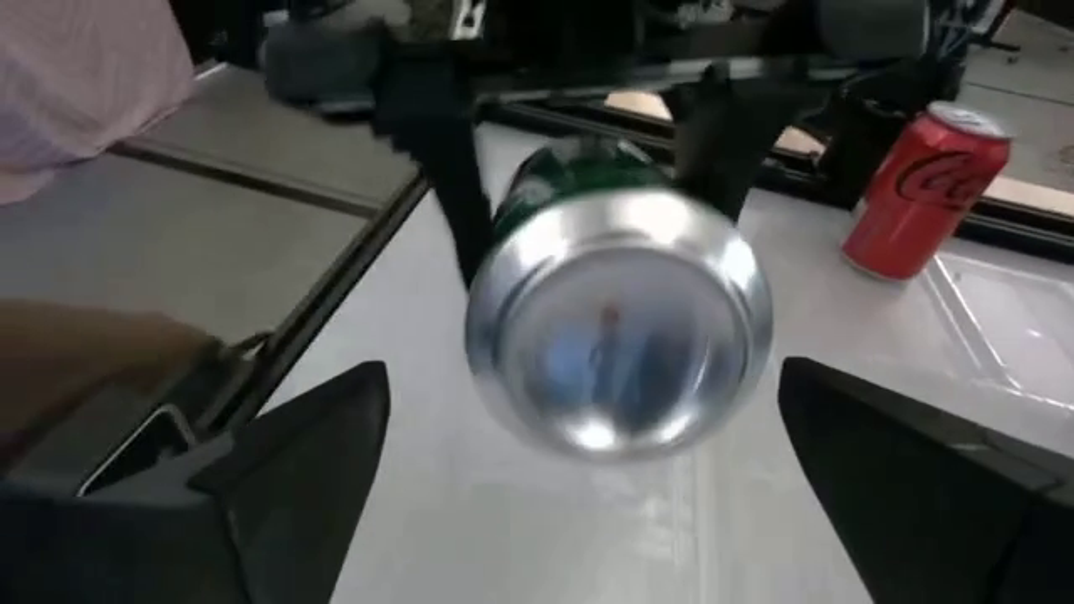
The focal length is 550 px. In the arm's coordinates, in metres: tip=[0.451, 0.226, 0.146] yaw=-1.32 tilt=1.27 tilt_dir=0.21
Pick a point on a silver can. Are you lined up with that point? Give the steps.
Silver can: at (621, 309)
Going straight down, the gripper lands at: (581, 416)
Offset right in the picture ≈ 0.004 m
Offset up in the picture ≈ 0.008 m
Picture right, in the arm's axes = (cos(yaw), sin(yaw)) = (cos(-1.32), sin(-1.32)) = (0.248, -0.969)
Picture up, in the arm's axes = (-sin(yaw), cos(yaw)) = (0.969, 0.248)
Move = offset right × picture right + offset up × picture up = 0.004 × (0.248, -0.969) + 0.008 × (0.969, 0.248) = (0.009, -0.002) m
Target = tip + move = (0.451, 0.226) + (0.009, -0.002) = (0.460, 0.224) m
Length of the move = √(0.009² + (-0.002)²) = 0.009 m
Lined up (within 0.02 m)? 0.009 < 0.02, so yes
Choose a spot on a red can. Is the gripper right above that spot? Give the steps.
Red can: at (942, 166)
Going straight down, the gripper lands at: (581, 416)
Offset right in the picture ≈ 0.268 m
Offset up in the picture ≈ 0.267 m
Picture right, in the arm's axes = (cos(yaw), sin(yaw)) = (cos(-1.32), sin(-1.32)) = (0.248, -0.969)
Picture up, in the arm's axes = (-sin(yaw), cos(yaw)) = (0.969, 0.248)
Move = offset right × picture right + offset up × picture up = 0.268 × (0.248, -0.969) + 0.267 × (0.969, 0.248) = (0.325, -0.193) m
Target = tip + move = (0.451, 0.226) + (0.325, -0.193) = (0.776, 0.033) m
Length of the move = √(0.325² + (-0.193)²) = 0.378 m
Lined up (within 0.02 m)? 0.378 ≥ 0.02, so no
